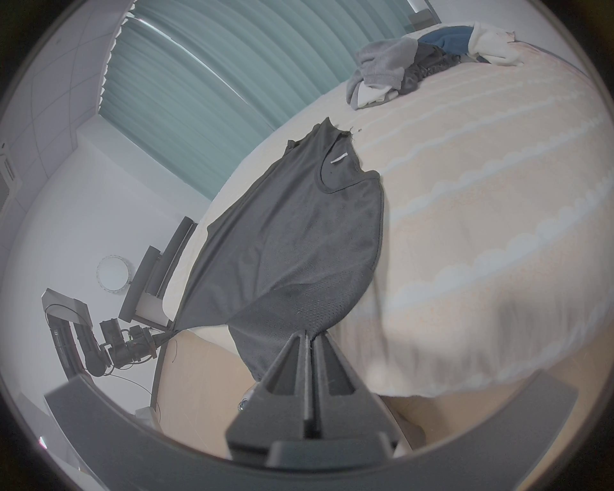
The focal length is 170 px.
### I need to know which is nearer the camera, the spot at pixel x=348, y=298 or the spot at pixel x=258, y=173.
I'd say the spot at pixel x=348, y=298.

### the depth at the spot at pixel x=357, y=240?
The depth is 14.3 centimeters.

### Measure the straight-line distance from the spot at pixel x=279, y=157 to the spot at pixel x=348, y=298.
53.1 centimeters or so.

